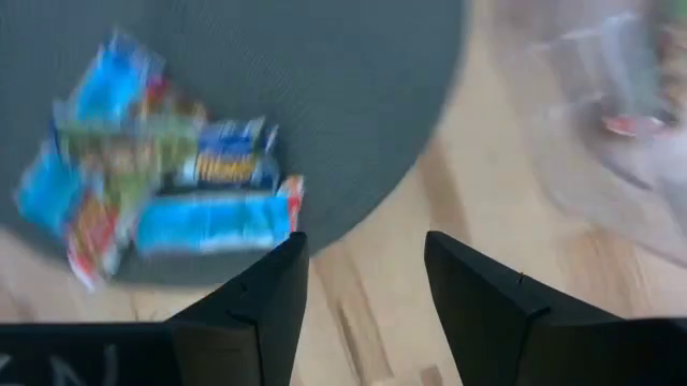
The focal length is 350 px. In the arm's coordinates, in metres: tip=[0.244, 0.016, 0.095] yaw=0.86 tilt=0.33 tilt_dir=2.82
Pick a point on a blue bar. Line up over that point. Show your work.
Blue bar: pixel (216, 224)
Where the gripper would land: (381, 213)
Error right in the picture ≈ -0.095 m
Error up in the picture ≈ -0.006 m
Picture right, in the arm's axes = (cos(yaw), sin(yaw)) = (cos(0.86), sin(0.86)) = (0.652, 0.758)
Picture up, in the arm's axes = (-sin(yaw), cos(yaw)) = (-0.758, 0.652)
Move = error right * picture right + error up * picture up = -0.095 * (0.652, 0.758) + (-0.006) * (-0.758, 0.652) = (-0.057, -0.076) m
Goal = tip + move = (0.244, 0.016) + (-0.057, -0.076) = (0.187, -0.060) m
Length of the move = sqrt((-0.057)^2 + (-0.076)^2) = 0.095 m
Lined up to begin with (within 0.02 m)? 0.095 >= 0.02, so no
